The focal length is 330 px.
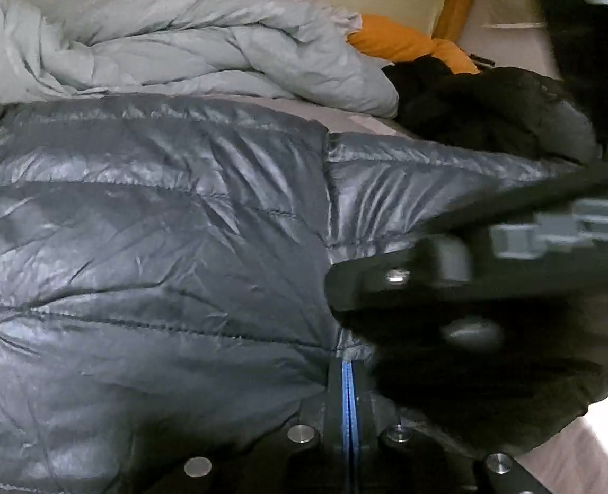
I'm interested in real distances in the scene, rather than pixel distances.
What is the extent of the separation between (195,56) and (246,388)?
0.636 metres

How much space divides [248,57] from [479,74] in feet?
1.445

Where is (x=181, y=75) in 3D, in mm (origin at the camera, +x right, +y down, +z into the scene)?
(-234, -327, 522)

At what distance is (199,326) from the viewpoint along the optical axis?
9.4cm

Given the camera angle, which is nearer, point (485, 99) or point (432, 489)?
point (432, 489)

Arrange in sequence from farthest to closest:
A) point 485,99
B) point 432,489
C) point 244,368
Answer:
point 485,99 → point 244,368 → point 432,489

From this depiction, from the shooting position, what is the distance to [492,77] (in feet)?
1.345

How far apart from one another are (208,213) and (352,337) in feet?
0.231

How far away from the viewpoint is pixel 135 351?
0.081 meters

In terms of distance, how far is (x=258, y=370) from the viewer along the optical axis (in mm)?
94

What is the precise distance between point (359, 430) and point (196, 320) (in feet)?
0.187

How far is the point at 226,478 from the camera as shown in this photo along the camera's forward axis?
58 millimetres

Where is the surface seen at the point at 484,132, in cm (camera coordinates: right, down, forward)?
(29.1, -20.0, 45.8)

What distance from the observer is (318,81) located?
2.067 feet

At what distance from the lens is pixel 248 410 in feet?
0.277

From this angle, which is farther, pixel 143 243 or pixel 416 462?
pixel 143 243

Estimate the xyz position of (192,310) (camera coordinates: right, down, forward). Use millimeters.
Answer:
(-34, 19, 95)

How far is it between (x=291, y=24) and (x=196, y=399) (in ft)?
2.268

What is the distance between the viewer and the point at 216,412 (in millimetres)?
81

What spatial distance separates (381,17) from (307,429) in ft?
3.629

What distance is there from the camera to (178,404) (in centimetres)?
7.8

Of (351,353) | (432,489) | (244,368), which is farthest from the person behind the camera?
(351,353)
